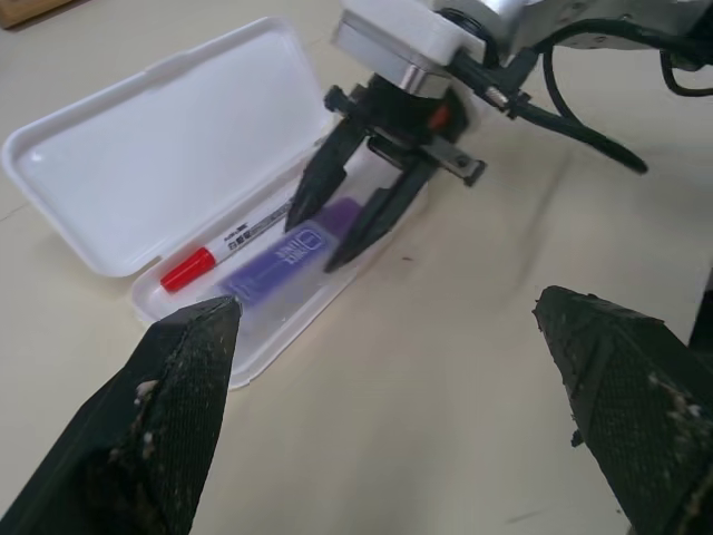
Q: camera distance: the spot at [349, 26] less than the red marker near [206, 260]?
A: yes
